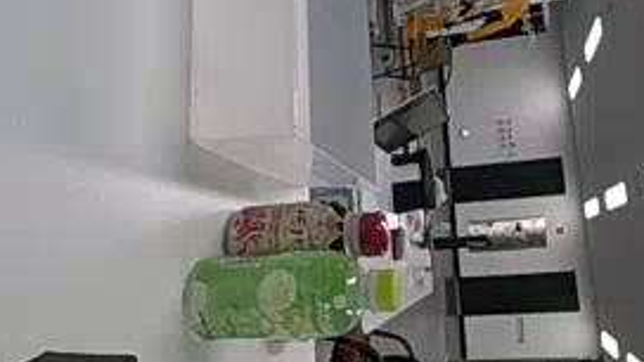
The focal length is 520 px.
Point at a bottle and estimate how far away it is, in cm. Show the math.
Pixel: (297, 296)
Edge pixels: (185, 295), (401, 295)
Size in the image = 401 − 185 = 216 px
Physical size ≈ 15.8 cm
Distance from the camera = focal length × physical size / size in the image = 520 × 15.8 / 216 = 38.0 cm
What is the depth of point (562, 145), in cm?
686.0
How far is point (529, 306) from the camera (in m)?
7.33
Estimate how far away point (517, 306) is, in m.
7.36
